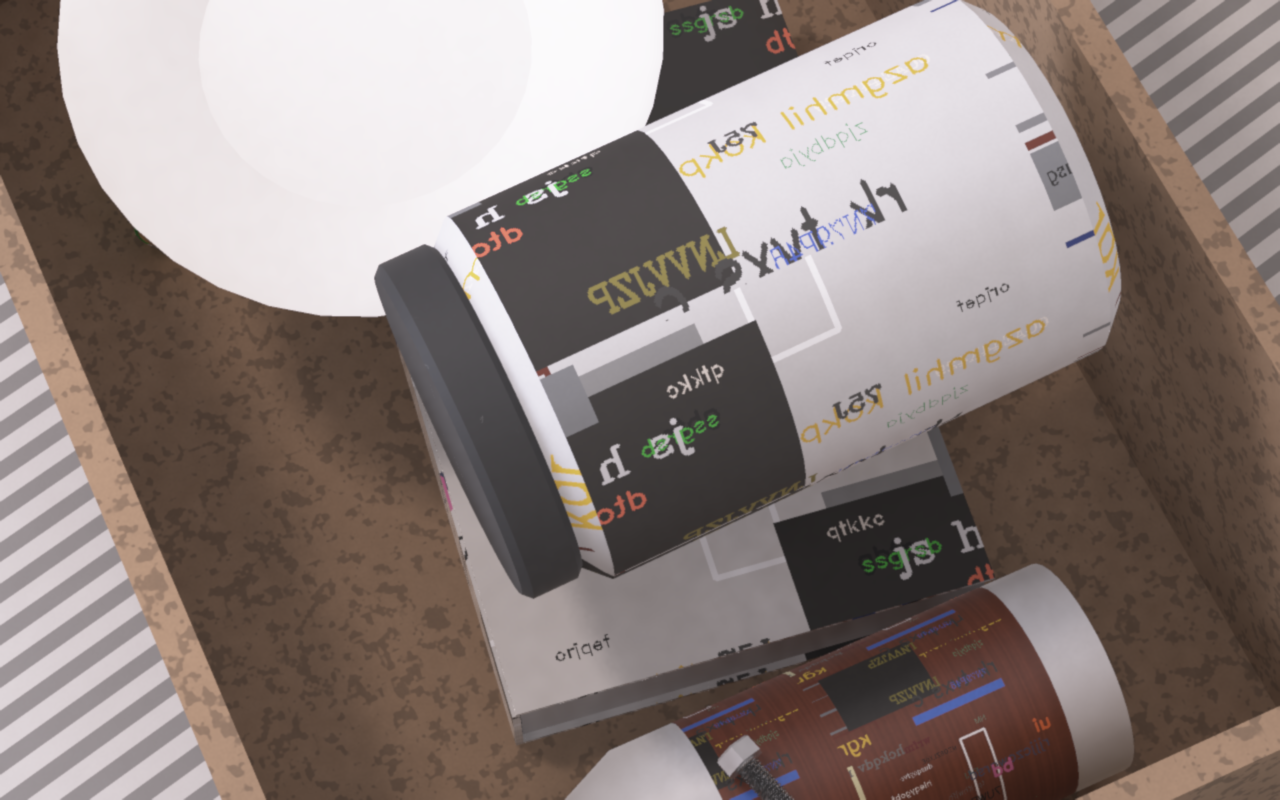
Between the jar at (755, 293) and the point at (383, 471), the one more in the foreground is the jar at (755, 293).
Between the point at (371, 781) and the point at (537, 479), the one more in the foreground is the point at (537, 479).
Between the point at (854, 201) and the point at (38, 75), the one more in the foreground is the point at (854, 201).
